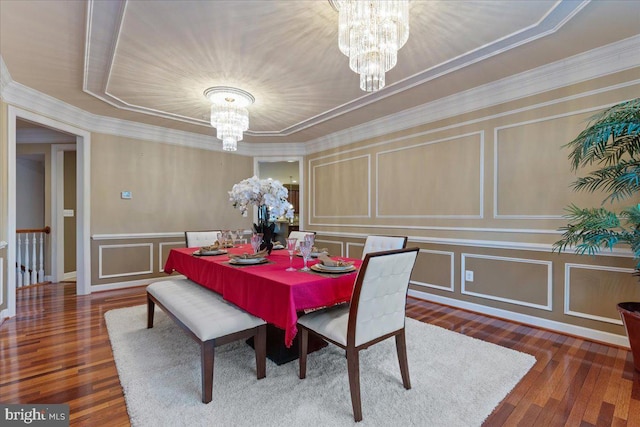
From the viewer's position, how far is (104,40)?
2262 millimetres

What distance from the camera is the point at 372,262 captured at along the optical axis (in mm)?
1478

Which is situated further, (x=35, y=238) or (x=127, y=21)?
(x=35, y=238)

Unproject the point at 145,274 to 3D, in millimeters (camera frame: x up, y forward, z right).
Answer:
(-935, 4520, -2674)

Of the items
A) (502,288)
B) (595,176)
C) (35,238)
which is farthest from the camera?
(35,238)

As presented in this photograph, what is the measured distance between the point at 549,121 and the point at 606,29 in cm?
78

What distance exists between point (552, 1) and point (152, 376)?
355 cm

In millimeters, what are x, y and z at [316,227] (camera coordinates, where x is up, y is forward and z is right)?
(-259, 5465, -65)

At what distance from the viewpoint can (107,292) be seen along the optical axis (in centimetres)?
409

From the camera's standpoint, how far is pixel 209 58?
2.56 metres

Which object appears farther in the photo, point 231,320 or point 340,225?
point 340,225

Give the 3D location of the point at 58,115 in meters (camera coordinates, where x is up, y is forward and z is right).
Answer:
(1.19, 3.58, -3.17)

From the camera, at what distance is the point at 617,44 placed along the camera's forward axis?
2.33 m

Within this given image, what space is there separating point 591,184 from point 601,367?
1383 mm

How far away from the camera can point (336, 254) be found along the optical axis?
497 cm

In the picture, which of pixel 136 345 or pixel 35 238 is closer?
pixel 136 345

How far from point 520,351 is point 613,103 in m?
2.17

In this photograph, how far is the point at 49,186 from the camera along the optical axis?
189 inches

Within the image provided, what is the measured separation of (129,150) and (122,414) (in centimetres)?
390

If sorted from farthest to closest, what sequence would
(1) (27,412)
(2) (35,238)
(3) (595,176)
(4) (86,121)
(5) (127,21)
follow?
1. (2) (35,238)
2. (4) (86,121)
3. (3) (595,176)
4. (5) (127,21)
5. (1) (27,412)

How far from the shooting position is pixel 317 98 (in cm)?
350

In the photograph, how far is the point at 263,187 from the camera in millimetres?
2393

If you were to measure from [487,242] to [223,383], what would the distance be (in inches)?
111
